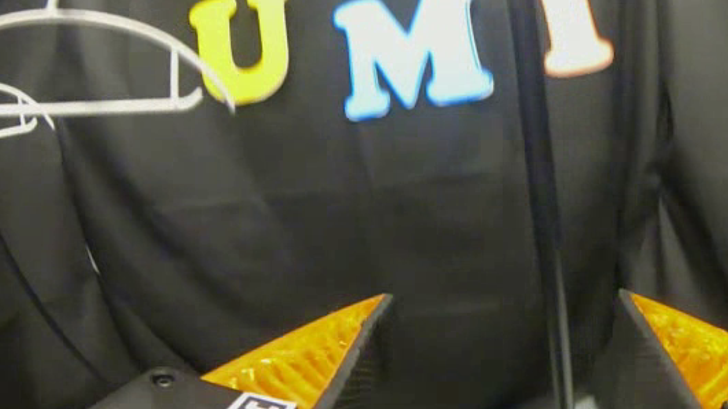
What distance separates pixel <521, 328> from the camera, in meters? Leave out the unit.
1.063
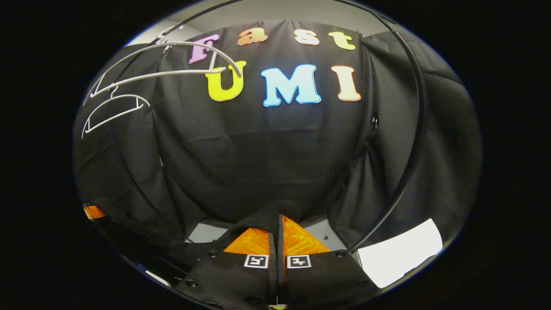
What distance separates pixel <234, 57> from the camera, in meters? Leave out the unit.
0.721
